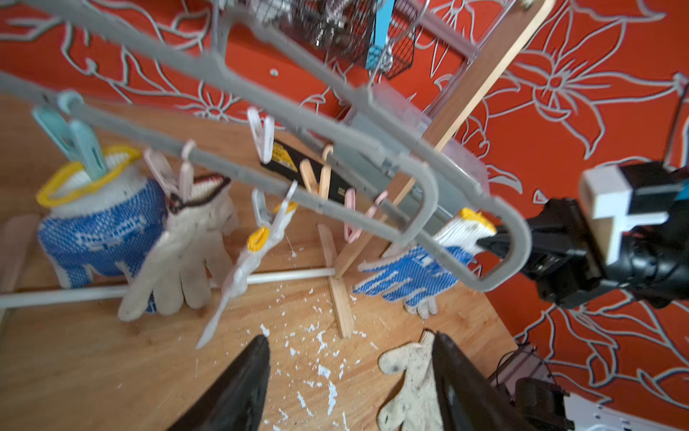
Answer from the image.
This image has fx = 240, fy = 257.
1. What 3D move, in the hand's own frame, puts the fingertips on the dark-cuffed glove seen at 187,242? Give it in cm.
17.4 centimetres left, 6.0 centimetres down, 15.5 centimetres forward
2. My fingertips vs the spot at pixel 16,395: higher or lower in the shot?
higher
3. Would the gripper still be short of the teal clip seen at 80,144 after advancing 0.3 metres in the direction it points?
no
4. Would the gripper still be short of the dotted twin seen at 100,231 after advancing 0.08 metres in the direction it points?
yes
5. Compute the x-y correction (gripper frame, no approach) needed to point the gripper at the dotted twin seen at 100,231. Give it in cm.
23.3 centimetres left, 3.2 centimetres down
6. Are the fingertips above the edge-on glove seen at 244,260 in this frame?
no
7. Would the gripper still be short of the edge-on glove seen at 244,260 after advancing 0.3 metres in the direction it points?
no
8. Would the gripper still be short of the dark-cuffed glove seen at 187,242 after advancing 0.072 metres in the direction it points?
yes
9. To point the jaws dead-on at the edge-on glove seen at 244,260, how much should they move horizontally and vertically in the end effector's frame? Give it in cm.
10.9 centimetres left, 7.1 centimetres down
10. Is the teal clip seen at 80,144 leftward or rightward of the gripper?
left
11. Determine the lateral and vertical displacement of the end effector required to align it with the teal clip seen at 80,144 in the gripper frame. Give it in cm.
20.2 centimetres left, 4.6 centimetres up
